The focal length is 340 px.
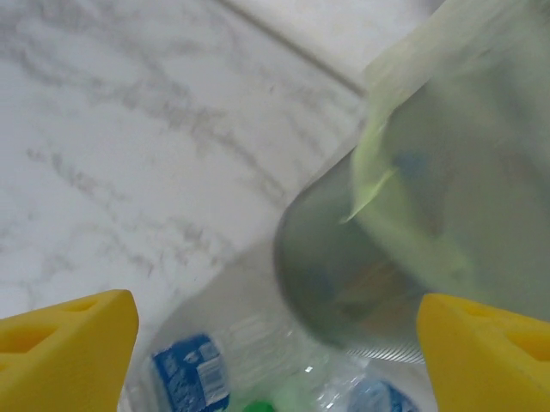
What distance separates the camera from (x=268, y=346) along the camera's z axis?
34.4 cm

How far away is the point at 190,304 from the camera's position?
0.324 meters

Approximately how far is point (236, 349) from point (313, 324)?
0.266ft

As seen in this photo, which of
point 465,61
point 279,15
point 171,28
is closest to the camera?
point 465,61

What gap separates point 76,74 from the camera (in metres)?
0.353

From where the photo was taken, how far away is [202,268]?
34.2 centimetres

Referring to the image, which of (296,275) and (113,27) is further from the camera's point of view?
(113,27)

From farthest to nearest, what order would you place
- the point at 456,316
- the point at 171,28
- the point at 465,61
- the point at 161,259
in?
1. the point at 171,28
2. the point at 161,259
3. the point at 465,61
4. the point at 456,316

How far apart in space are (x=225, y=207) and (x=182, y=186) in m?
0.052

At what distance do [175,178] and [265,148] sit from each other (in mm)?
125

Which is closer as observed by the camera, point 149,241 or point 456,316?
point 456,316

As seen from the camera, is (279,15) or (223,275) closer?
(223,275)

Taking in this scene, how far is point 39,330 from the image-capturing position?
0.071 m

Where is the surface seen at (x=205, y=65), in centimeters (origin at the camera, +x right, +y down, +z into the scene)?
(-8.9, -18.1, 43.7)

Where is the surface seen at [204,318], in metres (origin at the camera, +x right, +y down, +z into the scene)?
(-0.067, 0.110, 0.325)

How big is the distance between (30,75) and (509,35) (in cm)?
39.6

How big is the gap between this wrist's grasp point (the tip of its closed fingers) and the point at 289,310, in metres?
0.286

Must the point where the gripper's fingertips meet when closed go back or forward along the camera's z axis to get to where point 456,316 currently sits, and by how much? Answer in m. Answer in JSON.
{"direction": "back", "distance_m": 0.019}

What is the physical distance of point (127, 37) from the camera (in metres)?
0.398

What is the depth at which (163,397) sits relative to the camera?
238 mm

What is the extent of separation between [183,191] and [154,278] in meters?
0.096

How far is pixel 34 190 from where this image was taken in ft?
0.976

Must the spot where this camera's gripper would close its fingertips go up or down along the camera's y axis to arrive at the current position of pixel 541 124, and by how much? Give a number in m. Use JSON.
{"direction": "up", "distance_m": 0.062}

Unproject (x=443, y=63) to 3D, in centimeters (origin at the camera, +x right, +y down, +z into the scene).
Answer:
(7.8, -6.5, 15.3)

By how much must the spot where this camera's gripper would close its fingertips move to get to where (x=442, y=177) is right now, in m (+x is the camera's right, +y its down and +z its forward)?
(0.081, -0.043, 0.068)

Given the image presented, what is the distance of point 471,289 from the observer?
6.66 inches
